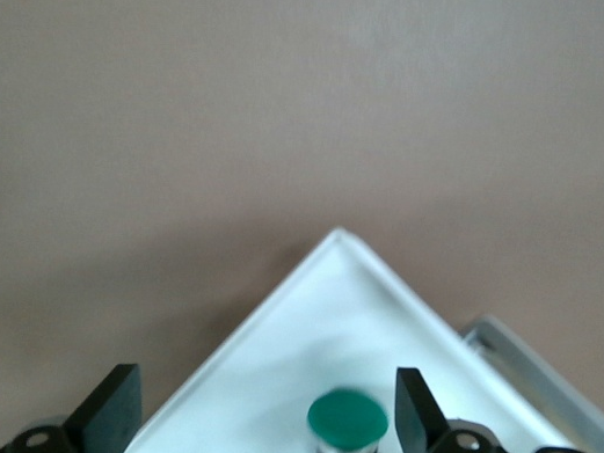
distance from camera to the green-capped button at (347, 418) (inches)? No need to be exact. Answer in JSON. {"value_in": 9}
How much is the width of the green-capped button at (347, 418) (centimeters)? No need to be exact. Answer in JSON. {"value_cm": 3}
